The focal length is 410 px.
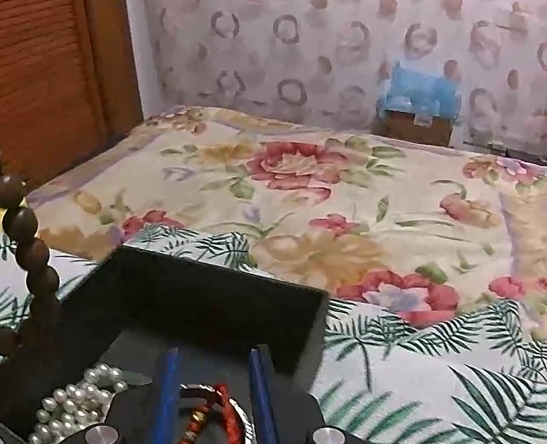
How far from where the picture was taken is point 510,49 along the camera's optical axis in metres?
1.54

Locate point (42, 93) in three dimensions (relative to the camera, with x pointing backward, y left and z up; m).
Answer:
(-1.010, 0.644, 0.386)

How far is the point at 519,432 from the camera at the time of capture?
0.17 meters

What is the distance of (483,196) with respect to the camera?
98.0 cm

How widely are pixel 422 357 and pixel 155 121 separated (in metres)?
1.29

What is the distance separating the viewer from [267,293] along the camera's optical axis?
0.668 feet

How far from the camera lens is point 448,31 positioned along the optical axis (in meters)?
1.64

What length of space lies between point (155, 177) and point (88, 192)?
190 millimetres

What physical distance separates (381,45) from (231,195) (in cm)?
127.2

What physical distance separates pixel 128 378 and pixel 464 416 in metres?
0.19

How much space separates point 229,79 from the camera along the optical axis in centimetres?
208.0

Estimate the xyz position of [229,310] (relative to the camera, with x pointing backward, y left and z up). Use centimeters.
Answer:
(-21.7, 2.3, -4.7)

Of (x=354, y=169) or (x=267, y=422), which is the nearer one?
(x=267, y=422)

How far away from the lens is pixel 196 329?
0.760ft

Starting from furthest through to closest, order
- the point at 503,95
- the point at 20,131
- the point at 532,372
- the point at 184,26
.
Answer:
the point at 184,26 > the point at 503,95 > the point at 20,131 > the point at 532,372

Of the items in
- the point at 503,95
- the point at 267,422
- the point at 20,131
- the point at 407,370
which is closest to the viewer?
the point at 267,422

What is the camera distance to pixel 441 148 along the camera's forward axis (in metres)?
1.20

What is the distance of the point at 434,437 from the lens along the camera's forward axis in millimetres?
180

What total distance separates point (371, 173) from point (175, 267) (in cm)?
93.1

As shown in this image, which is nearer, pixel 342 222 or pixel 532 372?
pixel 532 372

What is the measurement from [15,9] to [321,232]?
97.6 centimetres

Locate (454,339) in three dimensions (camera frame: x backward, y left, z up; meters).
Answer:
(-0.491, -0.243, -0.148)

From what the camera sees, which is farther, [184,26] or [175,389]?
[184,26]
